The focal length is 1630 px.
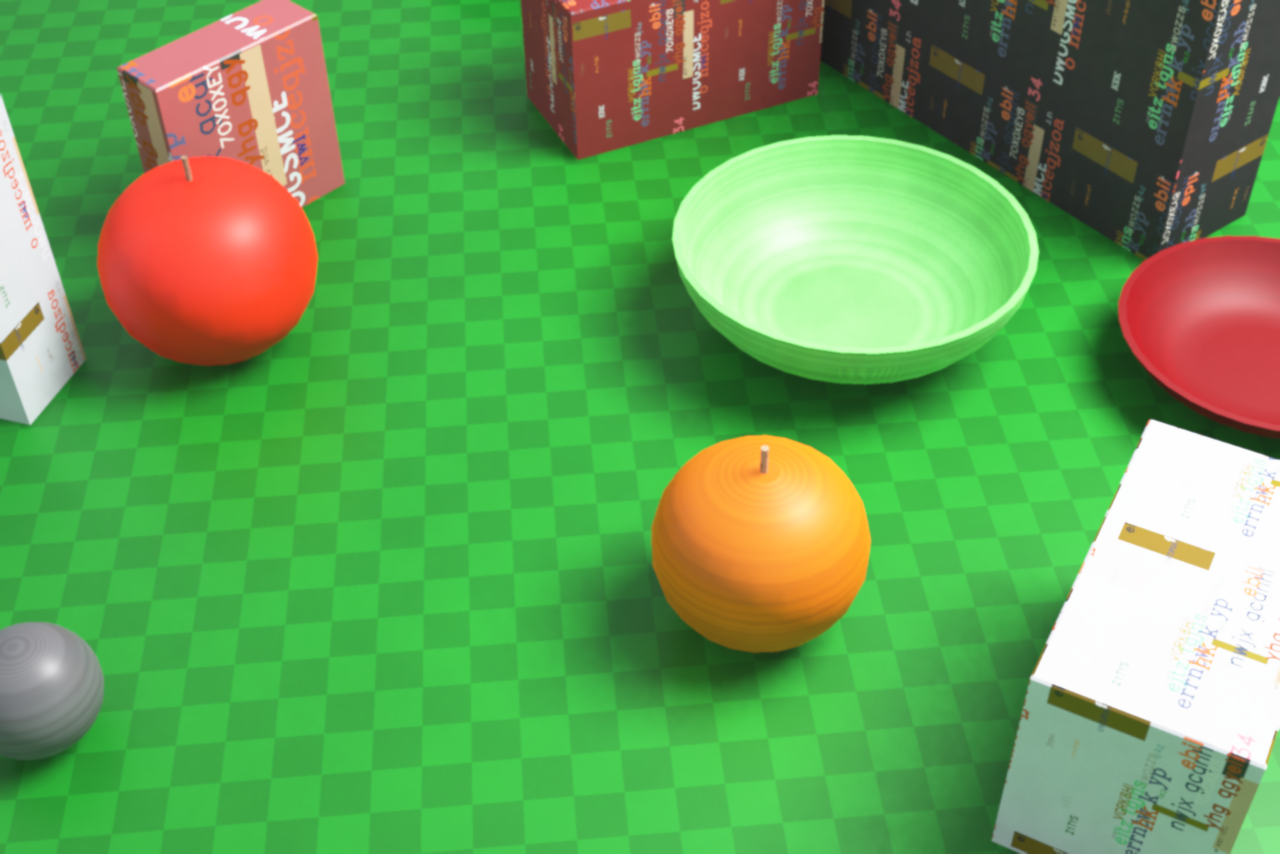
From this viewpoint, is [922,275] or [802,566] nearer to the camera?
[802,566]

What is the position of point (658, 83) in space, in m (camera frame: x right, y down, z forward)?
(0.009, -0.158, 0.753)

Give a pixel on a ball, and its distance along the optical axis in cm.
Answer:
(46, 690), 49.4 cm

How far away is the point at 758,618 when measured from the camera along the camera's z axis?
509mm

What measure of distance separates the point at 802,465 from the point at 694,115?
11.88 inches

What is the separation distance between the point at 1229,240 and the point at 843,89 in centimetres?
21.4

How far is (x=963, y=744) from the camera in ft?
1.700

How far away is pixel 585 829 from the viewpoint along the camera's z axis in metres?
0.497

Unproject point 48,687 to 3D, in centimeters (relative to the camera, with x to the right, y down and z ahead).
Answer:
(-17.9, 7.9, 49.5)

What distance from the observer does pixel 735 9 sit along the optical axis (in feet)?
2.446

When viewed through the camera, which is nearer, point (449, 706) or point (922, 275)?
point (449, 706)

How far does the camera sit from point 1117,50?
2.169 feet

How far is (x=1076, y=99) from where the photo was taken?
2.266 feet

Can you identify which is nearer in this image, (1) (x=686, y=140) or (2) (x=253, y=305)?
(2) (x=253, y=305)

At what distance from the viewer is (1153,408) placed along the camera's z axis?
631mm

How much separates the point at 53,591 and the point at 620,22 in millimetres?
343

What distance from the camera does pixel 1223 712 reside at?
428 millimetres

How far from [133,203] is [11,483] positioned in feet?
0.375
